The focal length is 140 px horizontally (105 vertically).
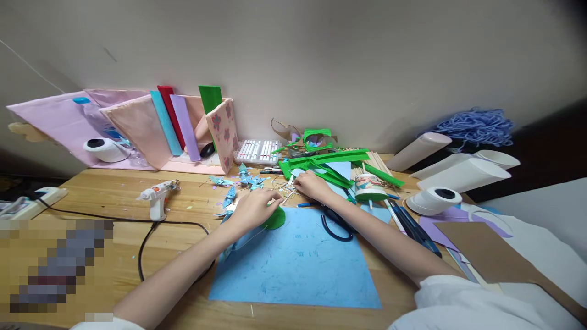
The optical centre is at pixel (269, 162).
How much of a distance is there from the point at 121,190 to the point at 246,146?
0.41 meters

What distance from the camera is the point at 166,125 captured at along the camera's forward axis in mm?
443

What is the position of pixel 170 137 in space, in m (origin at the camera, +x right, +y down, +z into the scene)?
(-0.320, -0.106, 0.468)

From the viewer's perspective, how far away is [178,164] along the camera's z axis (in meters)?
0.49

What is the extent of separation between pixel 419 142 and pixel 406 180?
19.1cm

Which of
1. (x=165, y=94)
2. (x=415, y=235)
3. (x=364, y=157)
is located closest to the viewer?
(x=415, y=235)

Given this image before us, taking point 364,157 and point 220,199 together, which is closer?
point 220,199

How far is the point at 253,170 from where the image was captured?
490mm

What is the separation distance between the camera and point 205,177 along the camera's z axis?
0.45 m

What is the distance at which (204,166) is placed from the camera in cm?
49.0

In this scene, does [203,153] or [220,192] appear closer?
[220,192]

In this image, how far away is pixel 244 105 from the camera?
444mm

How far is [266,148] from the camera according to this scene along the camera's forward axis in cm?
51.7

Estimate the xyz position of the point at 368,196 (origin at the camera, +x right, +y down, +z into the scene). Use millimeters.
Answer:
(254, 118, 374)

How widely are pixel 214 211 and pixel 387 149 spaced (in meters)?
0.66

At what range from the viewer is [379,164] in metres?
0.51

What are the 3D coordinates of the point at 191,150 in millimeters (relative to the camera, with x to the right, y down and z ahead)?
(-249, -50, 458)

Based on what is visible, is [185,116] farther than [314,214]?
Yes

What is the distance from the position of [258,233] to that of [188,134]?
410 millimetres

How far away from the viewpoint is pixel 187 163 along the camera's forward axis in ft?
1.64

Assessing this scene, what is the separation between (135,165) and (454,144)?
939mm

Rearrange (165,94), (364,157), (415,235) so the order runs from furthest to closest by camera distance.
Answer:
(364,157) > (165,94) > (415,235)

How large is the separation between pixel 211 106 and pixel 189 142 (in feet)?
0.55
